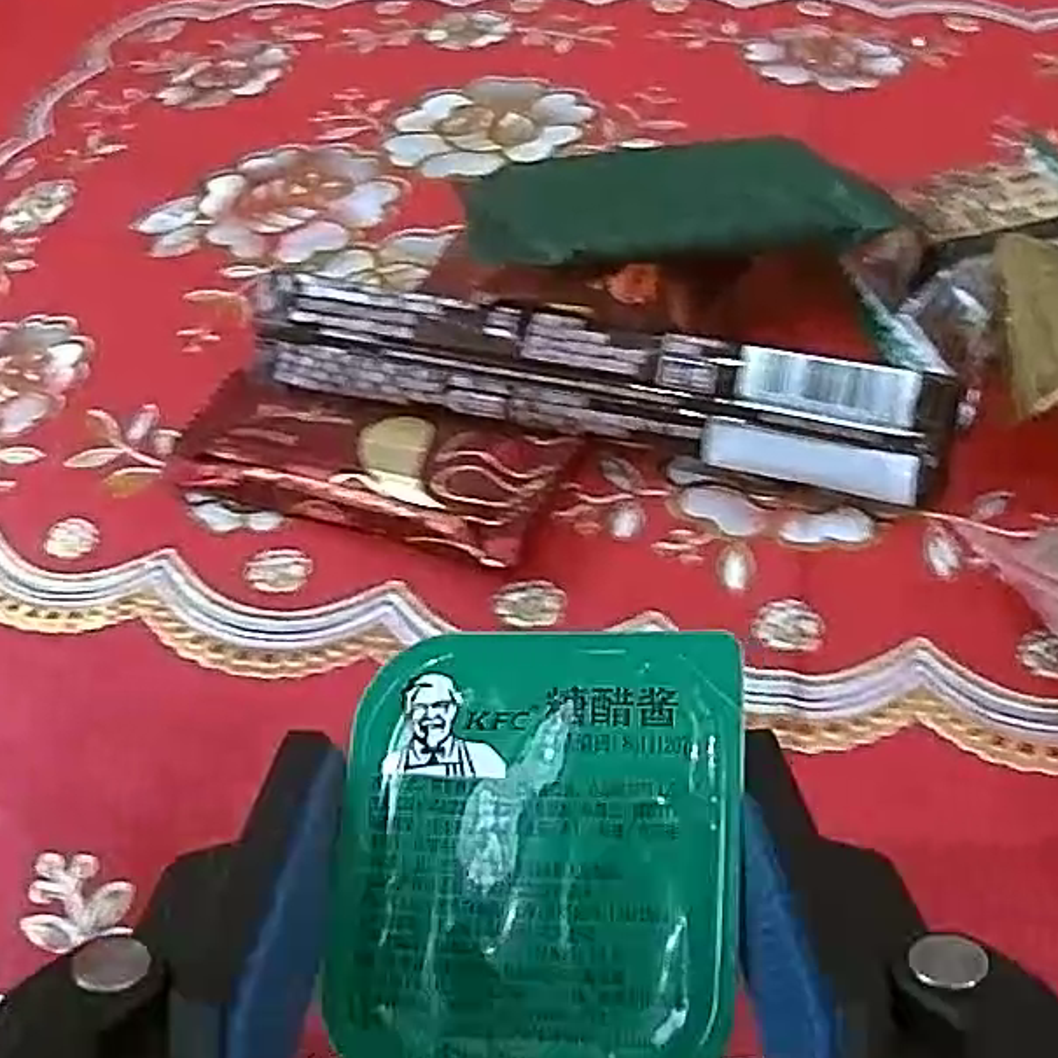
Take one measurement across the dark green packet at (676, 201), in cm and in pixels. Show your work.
Physical size ~ 9.0 cm
Edge pixels: (466, 212), (887, 192)
Size in the image = sqrt((887 - 466)**2 + (212 - 192)**2) = 421 px
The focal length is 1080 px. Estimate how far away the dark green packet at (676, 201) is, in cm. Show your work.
Distance from the camera = focal length * physical size / size in the image = 1080 * 9.0 / 421 = 23.1 cm
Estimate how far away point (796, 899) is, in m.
0.08
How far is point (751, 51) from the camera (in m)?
0.32
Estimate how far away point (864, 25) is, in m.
0.32
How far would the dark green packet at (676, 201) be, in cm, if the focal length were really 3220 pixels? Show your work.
Distance from the camera = focal length * physical size / size in the image = 3220 * 9.0 / 421 = 68.8 cm
